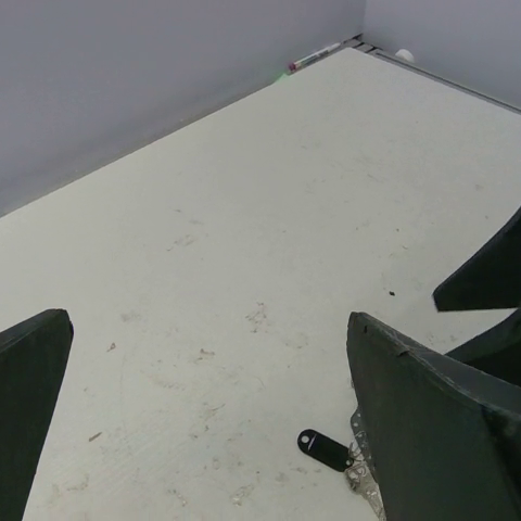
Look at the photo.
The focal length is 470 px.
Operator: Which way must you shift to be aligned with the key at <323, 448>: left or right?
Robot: right
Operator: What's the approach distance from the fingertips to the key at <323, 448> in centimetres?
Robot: approx. 4.9 centimetres
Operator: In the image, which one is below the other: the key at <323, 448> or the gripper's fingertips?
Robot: the key at <323, 448>
